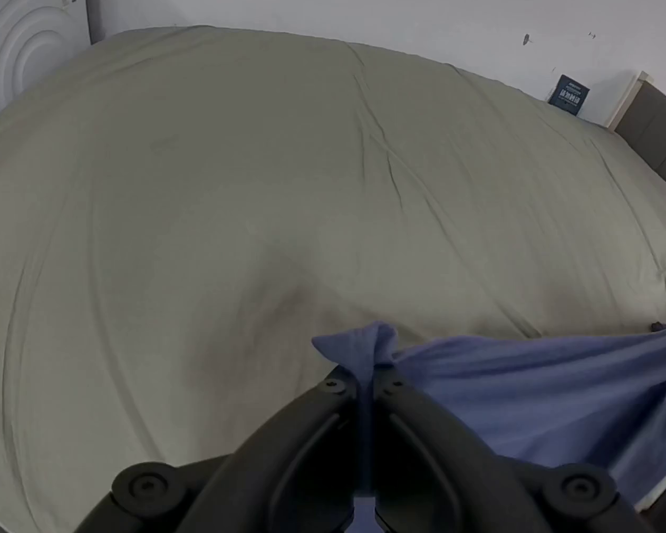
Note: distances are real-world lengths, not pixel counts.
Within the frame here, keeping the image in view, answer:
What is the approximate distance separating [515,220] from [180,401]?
1.366ft

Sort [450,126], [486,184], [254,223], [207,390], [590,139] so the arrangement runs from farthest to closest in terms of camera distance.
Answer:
1. [590,139]
2. [450,126]
3. [486,184]
4. [254,223]
5. [207,390]

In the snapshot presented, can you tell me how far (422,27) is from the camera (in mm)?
742

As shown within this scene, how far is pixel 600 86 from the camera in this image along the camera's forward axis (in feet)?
2.477

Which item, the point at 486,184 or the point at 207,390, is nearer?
the point at 207,390

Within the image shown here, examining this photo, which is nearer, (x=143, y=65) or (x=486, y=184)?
(x=486, y=184)

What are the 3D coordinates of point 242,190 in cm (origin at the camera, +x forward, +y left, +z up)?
(30.2, 9.7, 7.8)

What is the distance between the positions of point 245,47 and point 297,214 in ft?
1.894

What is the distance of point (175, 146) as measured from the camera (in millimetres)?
329

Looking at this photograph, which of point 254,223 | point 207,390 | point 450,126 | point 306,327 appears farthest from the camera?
point 450,126

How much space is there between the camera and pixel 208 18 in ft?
2.432

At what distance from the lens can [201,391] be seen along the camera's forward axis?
0.632ft

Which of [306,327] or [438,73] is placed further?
[438,73]

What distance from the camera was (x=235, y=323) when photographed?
22.5 centimetres

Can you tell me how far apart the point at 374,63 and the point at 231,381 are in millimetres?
735

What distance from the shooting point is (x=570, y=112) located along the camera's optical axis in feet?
2.928

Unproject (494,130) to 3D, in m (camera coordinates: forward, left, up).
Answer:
(0.499, -0.322, 0.271)

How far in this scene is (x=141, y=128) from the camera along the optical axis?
1.126ft

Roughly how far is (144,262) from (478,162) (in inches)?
18.13

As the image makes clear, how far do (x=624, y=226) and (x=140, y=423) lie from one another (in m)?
0.778

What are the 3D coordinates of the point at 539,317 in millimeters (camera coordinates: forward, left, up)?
(265, -216, -60)

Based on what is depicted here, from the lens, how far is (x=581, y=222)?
0.379 m

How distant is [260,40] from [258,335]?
0.767 meters
